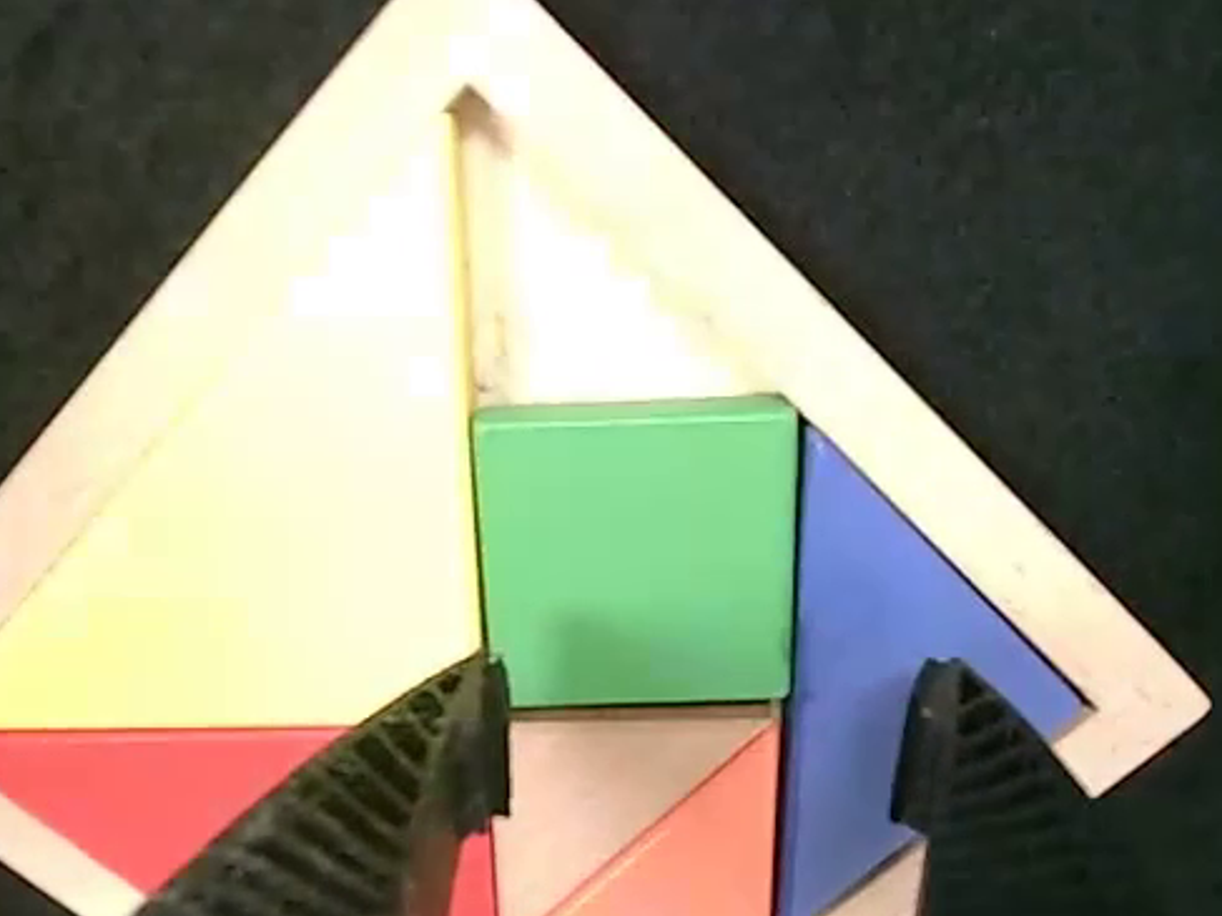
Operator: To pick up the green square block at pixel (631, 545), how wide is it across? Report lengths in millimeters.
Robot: About 38 mm, judging by the image.
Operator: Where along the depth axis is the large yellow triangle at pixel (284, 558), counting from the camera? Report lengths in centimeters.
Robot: Close to 13.6 cm.
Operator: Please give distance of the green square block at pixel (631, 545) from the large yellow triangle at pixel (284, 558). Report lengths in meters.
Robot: Roughly 0.041 m.
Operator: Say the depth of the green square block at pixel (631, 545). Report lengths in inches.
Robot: Close to 5.4 in.
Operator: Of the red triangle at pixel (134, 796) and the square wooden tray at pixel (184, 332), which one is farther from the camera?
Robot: The red triangle is more distant.
